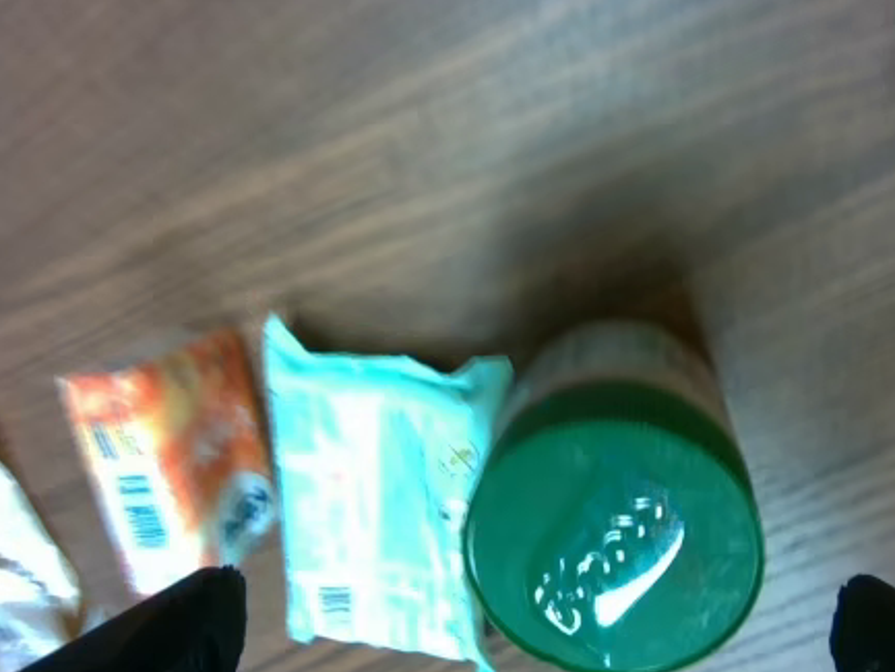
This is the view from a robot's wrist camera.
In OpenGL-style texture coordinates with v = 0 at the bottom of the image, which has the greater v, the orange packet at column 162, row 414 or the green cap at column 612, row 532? the orange packet
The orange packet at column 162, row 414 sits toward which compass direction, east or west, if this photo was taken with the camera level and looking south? east
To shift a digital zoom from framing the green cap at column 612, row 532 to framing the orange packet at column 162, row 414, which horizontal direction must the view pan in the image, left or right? left
